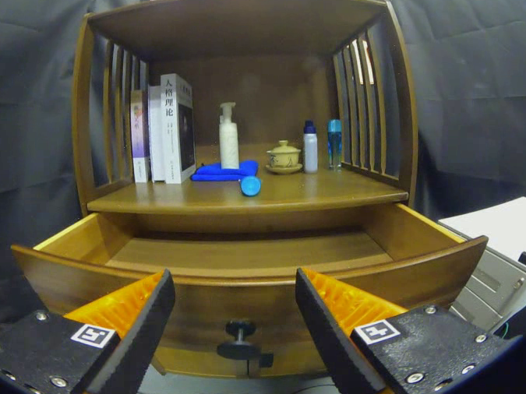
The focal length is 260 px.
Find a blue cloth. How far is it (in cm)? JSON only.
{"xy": [211, 173], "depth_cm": 57.1}
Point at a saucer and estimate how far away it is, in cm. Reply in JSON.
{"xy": [298, 167], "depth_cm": 58.5}
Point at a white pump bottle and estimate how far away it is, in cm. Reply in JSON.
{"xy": [228, 128], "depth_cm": 59.6}
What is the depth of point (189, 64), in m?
0.676
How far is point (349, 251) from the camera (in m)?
0.380
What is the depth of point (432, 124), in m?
0.928
